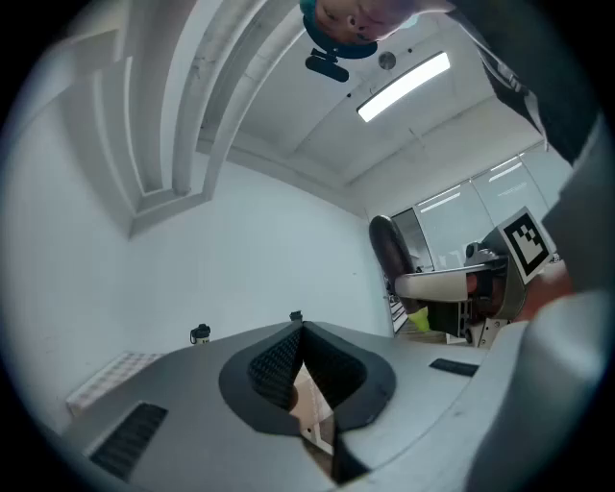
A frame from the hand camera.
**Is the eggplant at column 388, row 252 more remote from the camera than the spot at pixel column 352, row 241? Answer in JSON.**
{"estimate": false}

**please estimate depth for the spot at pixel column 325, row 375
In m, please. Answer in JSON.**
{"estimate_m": 0.074}

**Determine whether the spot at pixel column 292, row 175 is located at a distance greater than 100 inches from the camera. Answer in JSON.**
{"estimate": false}

